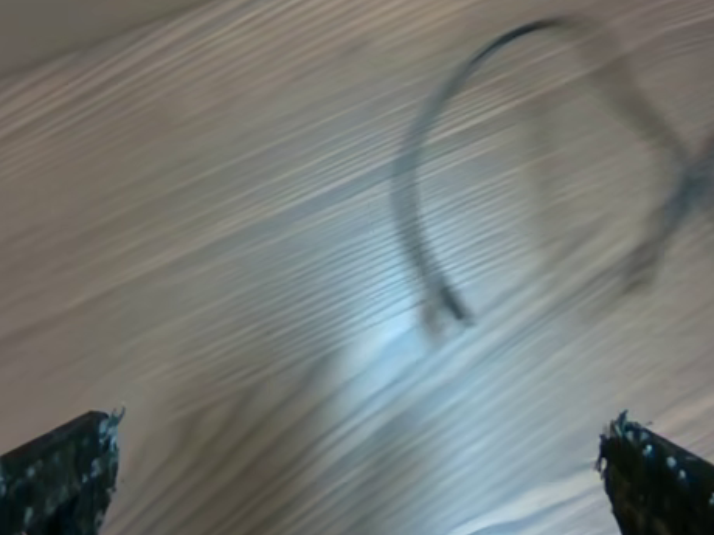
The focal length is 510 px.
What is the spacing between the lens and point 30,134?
0.325 m

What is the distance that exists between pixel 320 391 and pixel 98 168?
0.649ft

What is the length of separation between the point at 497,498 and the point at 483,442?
0.031 metres

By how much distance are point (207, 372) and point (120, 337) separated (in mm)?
56

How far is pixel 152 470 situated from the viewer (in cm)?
28.1

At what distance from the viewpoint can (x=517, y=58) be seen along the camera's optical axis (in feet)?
1.120

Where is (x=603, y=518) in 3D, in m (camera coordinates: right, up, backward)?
(0.138, -0.141, -0.278)

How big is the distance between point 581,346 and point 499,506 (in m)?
0.104

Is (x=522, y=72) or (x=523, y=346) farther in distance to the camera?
(x=522, y=72)

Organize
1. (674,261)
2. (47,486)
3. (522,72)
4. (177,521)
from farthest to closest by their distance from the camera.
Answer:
(522,72)
(674,261)
(177,521)
(47,486)

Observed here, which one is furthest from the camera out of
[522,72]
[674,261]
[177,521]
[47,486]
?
[522,72]

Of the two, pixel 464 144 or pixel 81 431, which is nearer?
pixel 81 431

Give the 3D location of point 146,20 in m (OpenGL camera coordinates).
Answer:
(-0.143, 0.168, -0.343)

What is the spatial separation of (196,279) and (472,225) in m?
0.173

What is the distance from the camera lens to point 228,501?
278 mm

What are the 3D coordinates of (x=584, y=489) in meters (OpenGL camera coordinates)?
(0.129, -0.126, -0.281)

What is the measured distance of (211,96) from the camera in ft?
1.090

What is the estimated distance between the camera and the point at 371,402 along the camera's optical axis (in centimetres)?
29.1

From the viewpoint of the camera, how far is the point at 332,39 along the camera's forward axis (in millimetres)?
343

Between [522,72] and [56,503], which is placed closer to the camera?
[56,503]

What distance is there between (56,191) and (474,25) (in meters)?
0.296

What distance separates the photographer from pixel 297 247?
31.0cm

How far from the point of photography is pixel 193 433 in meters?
0.286
